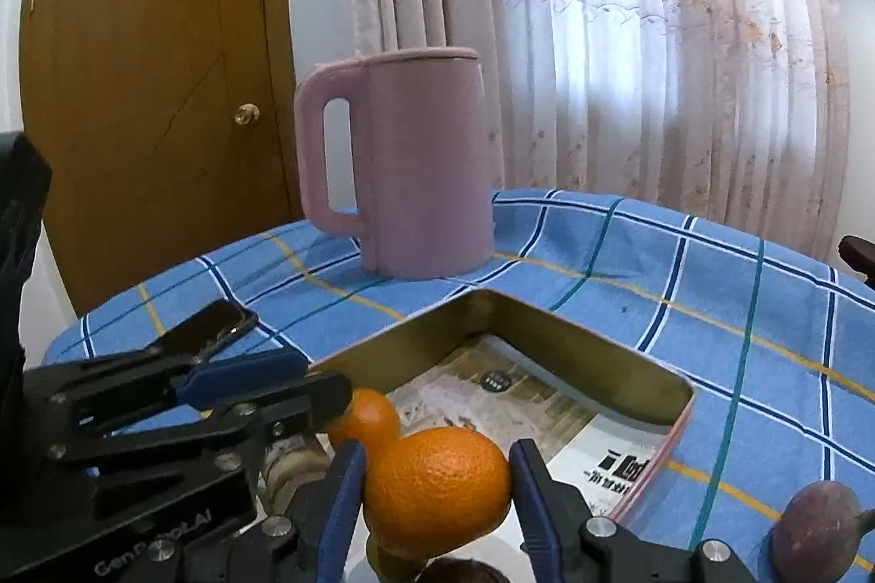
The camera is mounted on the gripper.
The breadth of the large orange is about 1.6 inches.
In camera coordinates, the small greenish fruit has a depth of 5.4 inches.
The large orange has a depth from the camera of 3.9 inches.
